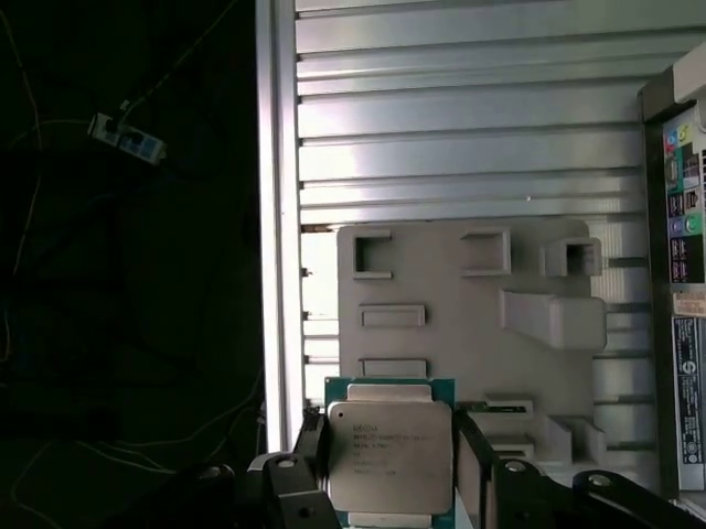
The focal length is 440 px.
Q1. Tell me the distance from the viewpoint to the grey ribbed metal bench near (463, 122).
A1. 389 mm

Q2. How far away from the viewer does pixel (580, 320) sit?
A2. 238 mm

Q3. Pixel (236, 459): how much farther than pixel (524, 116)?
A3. 855 mm

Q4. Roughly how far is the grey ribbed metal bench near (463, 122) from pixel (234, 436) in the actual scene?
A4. 1129 mm

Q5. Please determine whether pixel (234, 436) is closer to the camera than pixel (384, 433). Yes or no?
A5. no

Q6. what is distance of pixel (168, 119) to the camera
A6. 1263 mm

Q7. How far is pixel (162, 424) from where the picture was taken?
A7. 1260 mm

